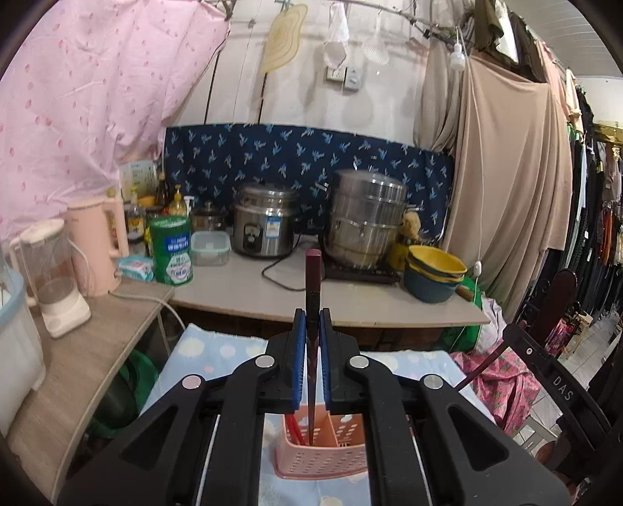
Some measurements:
Question: What is the depth value of the steel steamer pot located at <366, 218> in cm? No need to be exact.
Answer: About 74 cm

Question: The counter located at <351, 303> — depth in cm? No need to be exact.
Answer: About 69 cm

Question: Which is further off, the rice cooker located at <265, 225> or the green can located at <171, 249>?
Answer: The rice cooker

Question: What's the straight distance from point <166, 264> over to the rice cooker located at <265, 225> in cm? No need to be exact.
Answer: About 36 cm

Question: I'd like to know how much farther point <386, 108> is than point <272, 365> from where the camera is. Use cm. No need to be exact.
Answer: About 95 cm

Question: Tell me if point <392, 102> is beyond 200 cm from the camera. True or false?
Answer: False

Question: How far does point <378, 134> lie from the point of view of this shot in cm? No need to be exact.
Answer: About 108 cm

Question: Which one's further back, point <166, 264> or point <331, 363>?
Answer: Point <166, 264>

